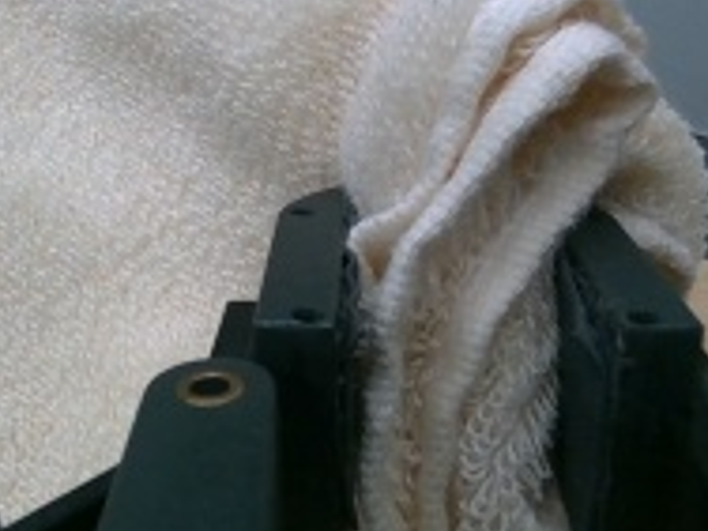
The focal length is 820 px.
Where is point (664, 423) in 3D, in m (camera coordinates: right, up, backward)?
(0.028, -0.014, -0.073)

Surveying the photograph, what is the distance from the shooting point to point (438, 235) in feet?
0.254

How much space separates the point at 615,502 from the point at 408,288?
27mm

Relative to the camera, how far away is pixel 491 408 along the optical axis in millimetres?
79

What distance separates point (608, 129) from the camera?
79 millimetres

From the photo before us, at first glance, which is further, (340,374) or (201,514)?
(340,374)

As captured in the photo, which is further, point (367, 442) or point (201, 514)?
point (367, 442)

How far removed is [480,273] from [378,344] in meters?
0.012

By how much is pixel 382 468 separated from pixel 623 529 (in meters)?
0.023

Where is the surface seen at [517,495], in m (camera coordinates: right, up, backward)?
(0.016, -0.022, -0.080)

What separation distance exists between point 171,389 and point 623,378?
0.038 m

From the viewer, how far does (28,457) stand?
0.110m

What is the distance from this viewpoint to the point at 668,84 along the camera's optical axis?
1.437 m

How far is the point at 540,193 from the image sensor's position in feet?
0.260

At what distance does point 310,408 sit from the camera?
76 mm

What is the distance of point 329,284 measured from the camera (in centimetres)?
7.8

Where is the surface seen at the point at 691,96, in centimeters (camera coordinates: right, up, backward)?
(60.1, 30.2, -142.8)

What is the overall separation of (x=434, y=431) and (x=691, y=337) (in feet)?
0.082

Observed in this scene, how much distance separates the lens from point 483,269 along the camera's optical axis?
0.259 ft
